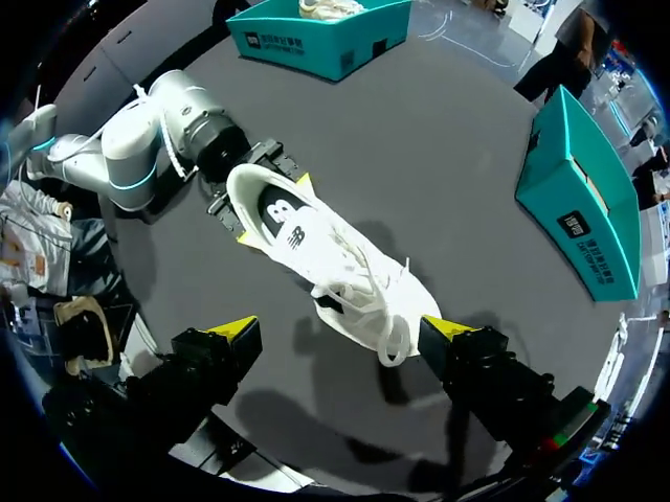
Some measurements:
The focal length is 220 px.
depth reading for the surface at x=471, y=151 ... 31.2 centimetres
depth reading for the surface at x=520, y=249 ... 27.1 centimetres
depth reading for the surface at x=339, y=105 ... 34.9 centimetres
